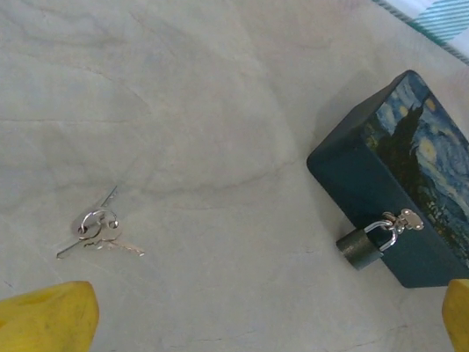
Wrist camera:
Query: How far is it, along the gripper's heading, from the fingertips to the small dark-grey padlock seen at [363, 246], in cm? Reply in plain English.
Result: 16.6 cm in the pointing direction.
Query: What is the current distance between the fingertips and the blue swirl-painted tin seen at [429, 168], in cm? Reply in plain English.
Result: Approximately 24.9 cm.
Query: How far must I translate sideways so my jaws align with the small dark-grey padlock seen at [363, 246], in cm? Reply in plain English.
Result: Close to 8.2 cm to the right.
Query: sideways offset the key seen at [100, 230] vs gripper
Report lengths in cm. Reply in plain English.
Result: Just about 10.5 cm to the left.
Query: If the end effector travels 30 cm straight along where it's pointed, does it stop short of the key seen at [100, 230]? True or false?
Result: False
